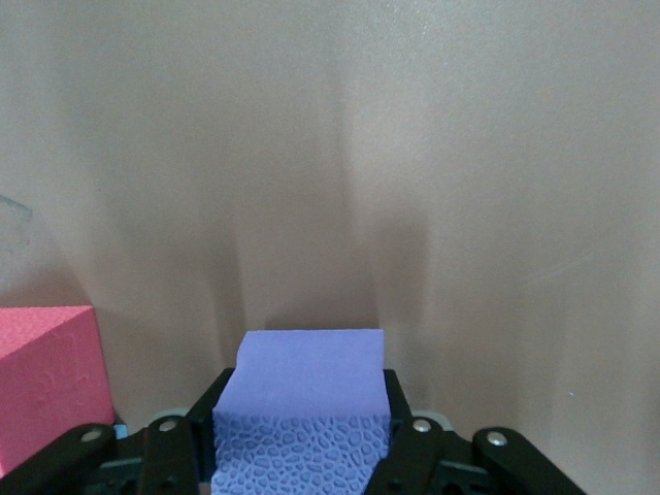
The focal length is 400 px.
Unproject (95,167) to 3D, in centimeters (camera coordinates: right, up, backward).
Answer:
(-10.1, 3.6, -16.9)

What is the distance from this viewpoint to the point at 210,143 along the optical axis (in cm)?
16.4

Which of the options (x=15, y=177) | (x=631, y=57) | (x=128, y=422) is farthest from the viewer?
(x=128, y=422)

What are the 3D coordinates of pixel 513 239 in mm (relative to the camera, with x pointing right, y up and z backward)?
(76, 5, -168)

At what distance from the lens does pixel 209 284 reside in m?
0.178

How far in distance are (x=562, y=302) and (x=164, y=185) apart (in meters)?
0.179

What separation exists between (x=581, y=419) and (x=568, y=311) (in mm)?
55

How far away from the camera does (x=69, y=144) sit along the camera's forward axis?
167mm

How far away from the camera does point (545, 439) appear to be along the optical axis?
0.190 metres

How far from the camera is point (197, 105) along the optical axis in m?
0.161

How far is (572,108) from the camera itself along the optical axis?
155mm

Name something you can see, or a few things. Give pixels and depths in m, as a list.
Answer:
- red block (45, 382): 0.153 m
- purple block (301, 391): 0.131 m

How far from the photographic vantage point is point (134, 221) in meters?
0.173

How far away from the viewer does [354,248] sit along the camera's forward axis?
0.564 feet

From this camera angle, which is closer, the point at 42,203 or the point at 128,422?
the point at 42,203

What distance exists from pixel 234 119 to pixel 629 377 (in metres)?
0.208

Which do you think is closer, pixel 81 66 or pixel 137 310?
pixel 81 66

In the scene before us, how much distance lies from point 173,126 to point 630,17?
18.0cm
